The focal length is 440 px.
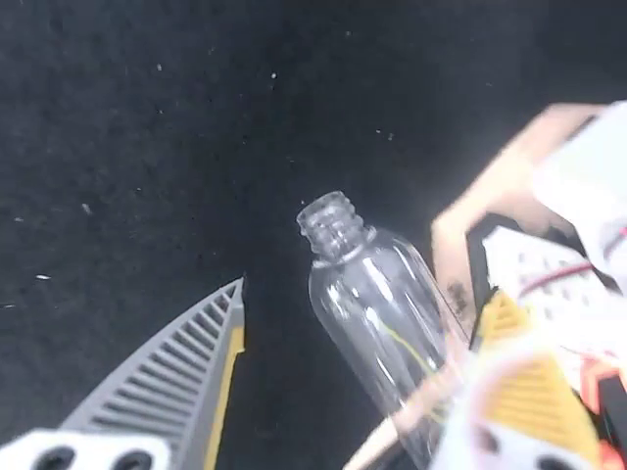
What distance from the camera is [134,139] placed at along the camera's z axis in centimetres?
16.5

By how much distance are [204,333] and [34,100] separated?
11.5 centimetres

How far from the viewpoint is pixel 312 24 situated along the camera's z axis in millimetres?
163

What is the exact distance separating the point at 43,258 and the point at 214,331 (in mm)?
99

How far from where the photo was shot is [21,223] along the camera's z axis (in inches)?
6.54

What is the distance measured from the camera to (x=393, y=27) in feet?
0.541

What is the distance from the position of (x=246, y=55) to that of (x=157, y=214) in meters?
0.068

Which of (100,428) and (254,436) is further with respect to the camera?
(254,436)

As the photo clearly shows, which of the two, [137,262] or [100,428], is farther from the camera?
[137,262]

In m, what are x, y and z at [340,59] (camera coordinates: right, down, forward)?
(0.014, -0.063, 0.166)

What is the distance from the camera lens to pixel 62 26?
0.157 m

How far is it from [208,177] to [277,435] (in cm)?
11.2

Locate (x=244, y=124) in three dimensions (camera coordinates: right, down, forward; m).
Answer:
(-0.021, -0.039, 0.167)

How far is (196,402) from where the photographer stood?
86 millimetres

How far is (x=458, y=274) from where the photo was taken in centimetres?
18.4

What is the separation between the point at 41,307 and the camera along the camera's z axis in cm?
17.2

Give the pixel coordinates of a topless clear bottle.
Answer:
(377, 313)
